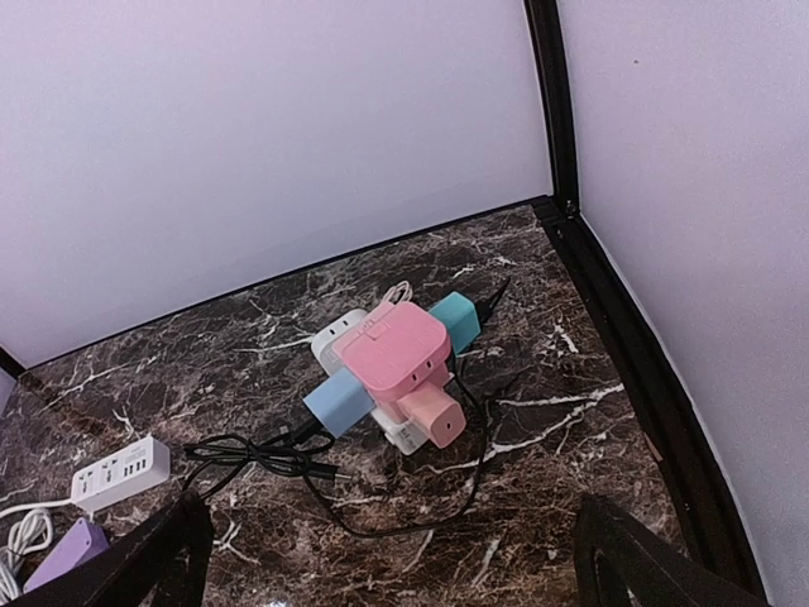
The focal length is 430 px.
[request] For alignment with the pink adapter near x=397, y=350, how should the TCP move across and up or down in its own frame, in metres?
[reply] 0.002 to the right, 0.062 down
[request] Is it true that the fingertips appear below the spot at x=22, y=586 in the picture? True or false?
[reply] False
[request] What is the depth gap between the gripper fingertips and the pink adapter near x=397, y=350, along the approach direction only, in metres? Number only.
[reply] 0.180
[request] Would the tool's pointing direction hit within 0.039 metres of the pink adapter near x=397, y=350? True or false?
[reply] False
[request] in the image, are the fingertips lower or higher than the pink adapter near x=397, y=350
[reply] Lower
